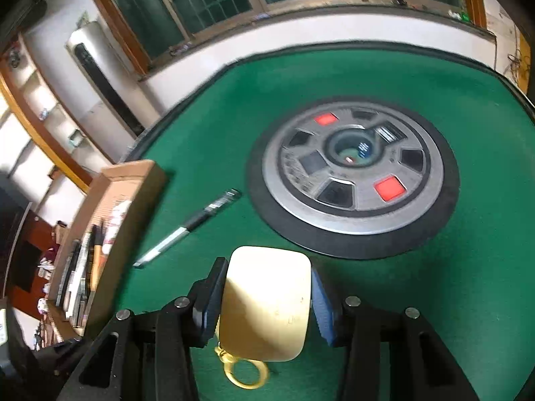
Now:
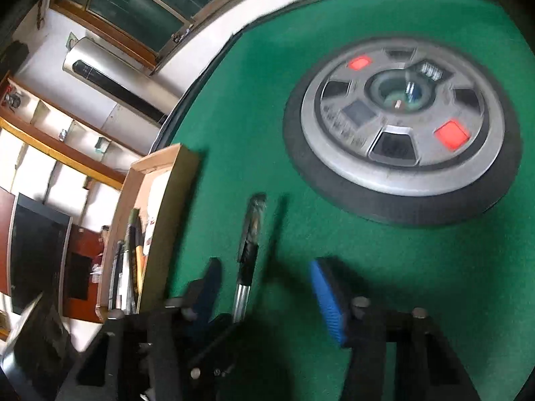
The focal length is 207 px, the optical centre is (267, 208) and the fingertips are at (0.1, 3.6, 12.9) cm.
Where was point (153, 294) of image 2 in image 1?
[107, 293]
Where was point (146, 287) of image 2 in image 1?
[101, 285]
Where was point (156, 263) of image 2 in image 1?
[115, 263]
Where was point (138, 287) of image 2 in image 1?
[92, 284]
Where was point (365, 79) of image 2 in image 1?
[326, 134]
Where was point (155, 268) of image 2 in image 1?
[113, 267]
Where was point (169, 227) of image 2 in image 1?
[130, 235]
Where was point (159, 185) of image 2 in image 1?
[124, 194]
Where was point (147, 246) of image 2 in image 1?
[107, 245]
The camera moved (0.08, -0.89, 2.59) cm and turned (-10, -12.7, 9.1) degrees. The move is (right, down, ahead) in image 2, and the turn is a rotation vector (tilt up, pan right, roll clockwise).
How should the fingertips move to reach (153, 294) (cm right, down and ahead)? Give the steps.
Match in image 1: (107, 293)
Lens distortion: too large to triangulate
Estimated depth ≈ 19.8 cm
Right of the camera ≈ -13.1 cm
Down from the camera ≈ 10.0 cm
From the fingertips = (right, down, depth) - fingertips = (-13.1, 10.0, 19.8) - (0.1, 3.6, 12.9) = (-13.2, 6.4, 6.9) cm
If I closed now, would that point be between the fingertips? no
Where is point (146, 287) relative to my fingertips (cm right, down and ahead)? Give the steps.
Match in image 1: (101, 285)
Lens distortion: too large to triangulate
Estimated depth ≈ 19.0 cm
Right of the camera ≈ -13.5 cm
Down from the camera ≈ 8.8 cm
From the fingertips = (right, down, depth) - fingertips = (-13.5, 8.8, 19.0) - (0.1, 3.6, 12.9) = (-13.6, 5.2, 6.1) cm
If I closed now, would that point be between the fingertips? no
